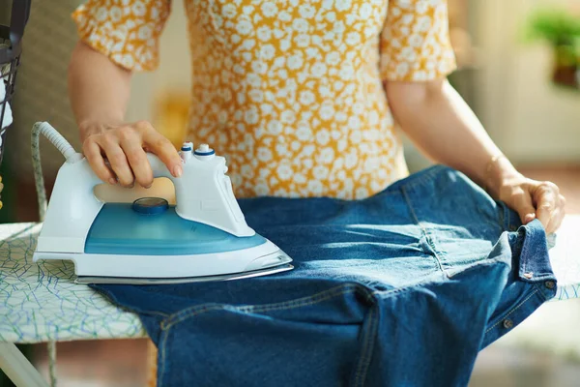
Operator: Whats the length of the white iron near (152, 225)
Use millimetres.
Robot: Around 280 millimetres
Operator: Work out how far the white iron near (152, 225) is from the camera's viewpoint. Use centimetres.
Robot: Around 120.8 centimetres
